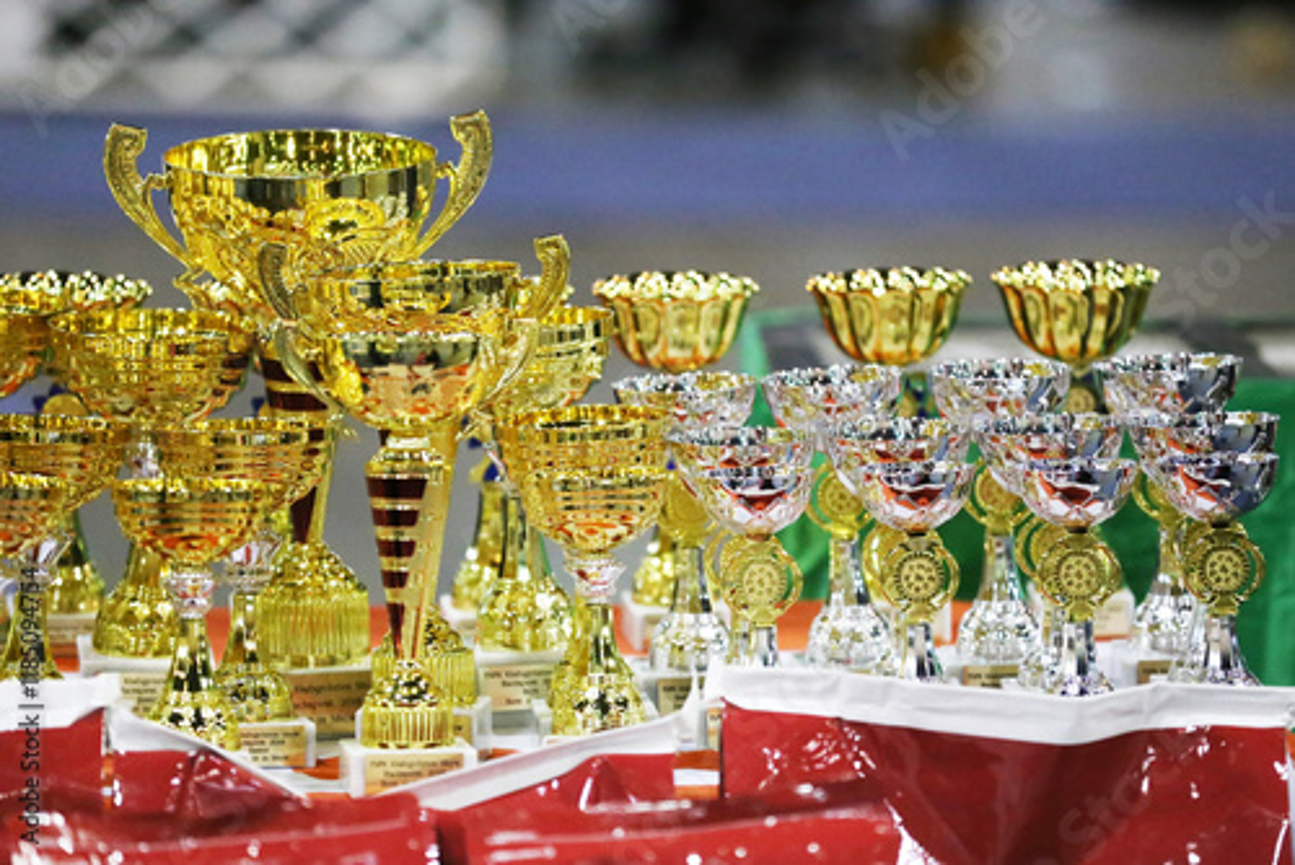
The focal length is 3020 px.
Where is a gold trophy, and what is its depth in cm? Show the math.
Position in the image: (317, 236)
Opposite edges: (291, 133), (322, 708)
Size in pixels = sqrt((322 - 291)**2 + (708 - 133)**2) = 576 px
Real size ~ 40.2 cm
Depth = focal length * real size / size in pixels = 3020 * 40.2 / 576 = 210.8 cm
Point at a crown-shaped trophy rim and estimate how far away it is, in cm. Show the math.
Position in the image: (299, 135)
Opposite edges: (164, 156), (436, 151)
Size in pixels = sqrt((436 - 164)**2 + (156 - 151)**2) = 272 px
Real size ~ 19.9 cm
Depth = focal length * real size / size in pixels = 3020 * 19.9 / 272 = 220.9 cm
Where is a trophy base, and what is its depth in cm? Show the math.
Position in the image: (397, 765)
Opposite edges: (343, 773), (475, 757)
Size in pixels = sqrt((475 - 343)**2 + (773 - 757)**2) = 133 px
Real size ~ 8.3 cm
Depth = focal length * real size / size in pixels = 3020 * 8.3 / 133 = 188.5 cm
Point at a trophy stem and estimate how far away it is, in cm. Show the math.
Position in the image: (413, 591)
Opposite edges: (413, 747), (415, 436)
Size in pixels = sqrt((415 - 413)**2 + (747 - 436)**2) = 311 px
Real size ~ 19.6 cm
Depth = focal length * real size / size in pixels = 3020 * 19.6 / 311 = 190.3 cm
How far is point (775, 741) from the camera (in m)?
1.779
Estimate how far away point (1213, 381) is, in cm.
215.8
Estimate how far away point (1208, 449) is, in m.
1.957
